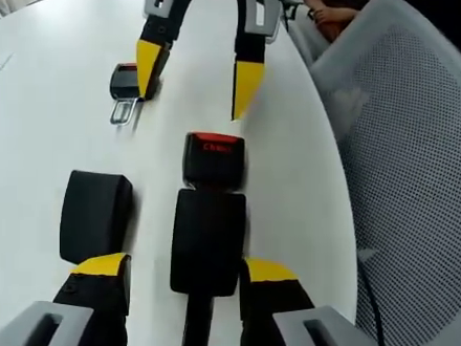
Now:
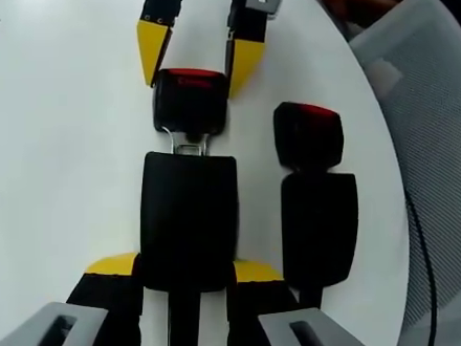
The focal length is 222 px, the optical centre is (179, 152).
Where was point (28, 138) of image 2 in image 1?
[21, 151]
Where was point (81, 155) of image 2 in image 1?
[50, 165]
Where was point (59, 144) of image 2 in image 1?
[39, 156]
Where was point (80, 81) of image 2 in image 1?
[59, 113]
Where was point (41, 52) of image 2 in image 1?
[39, 88]
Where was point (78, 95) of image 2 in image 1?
[56, 123]
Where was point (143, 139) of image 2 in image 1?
[89, 157]
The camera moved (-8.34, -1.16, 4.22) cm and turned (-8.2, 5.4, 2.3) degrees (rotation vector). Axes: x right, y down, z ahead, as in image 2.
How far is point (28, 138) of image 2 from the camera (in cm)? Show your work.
Match in image 1: (21, 151)
Lens distortion: too large to triangulate
Depth by eye ≈ 15.5 cm
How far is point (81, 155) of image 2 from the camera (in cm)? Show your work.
Match in image 1: (50, 165)
Lens distortion: too large to triangulate
Depth by eye ≈ 15.1 cm
